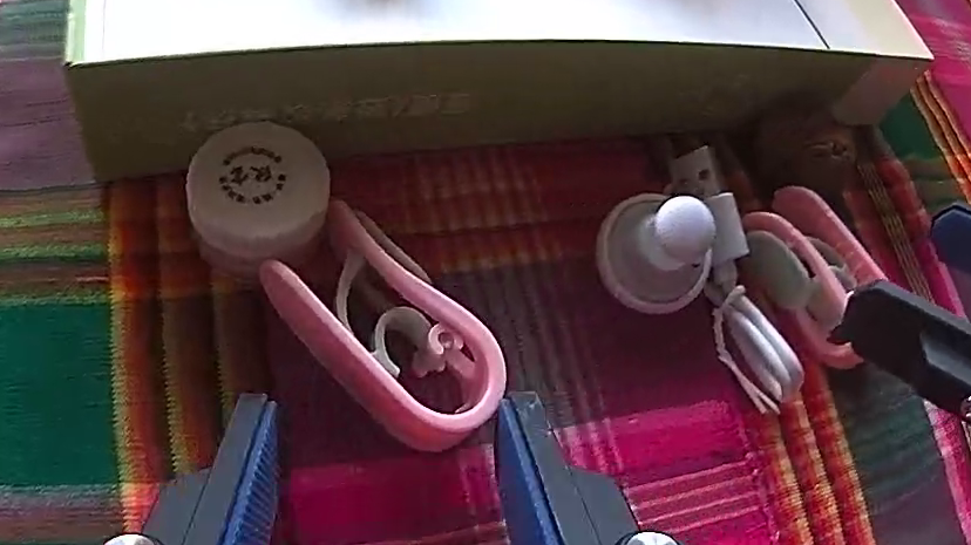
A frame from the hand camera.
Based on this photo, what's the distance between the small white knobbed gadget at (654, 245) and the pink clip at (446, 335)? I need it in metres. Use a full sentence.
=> The pink clip at (446, 335) lies at a distance from the small white knobbed gadget at (654, 245) of about 0.048 m.
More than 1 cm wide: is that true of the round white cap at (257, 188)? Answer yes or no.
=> yes
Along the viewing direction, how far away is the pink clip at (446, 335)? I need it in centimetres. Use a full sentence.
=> The distance from the camera to the pink clip at (446, 335) is 13.2 cm.
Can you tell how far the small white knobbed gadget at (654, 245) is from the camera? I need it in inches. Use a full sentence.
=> From the viewpoint of this photo, the small white knobbed gadget at (654, 245) is 5.5 in away.
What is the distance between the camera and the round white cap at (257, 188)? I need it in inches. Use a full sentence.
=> The round white cap at (257, 188) has a depth from the camera of 5.2 in.
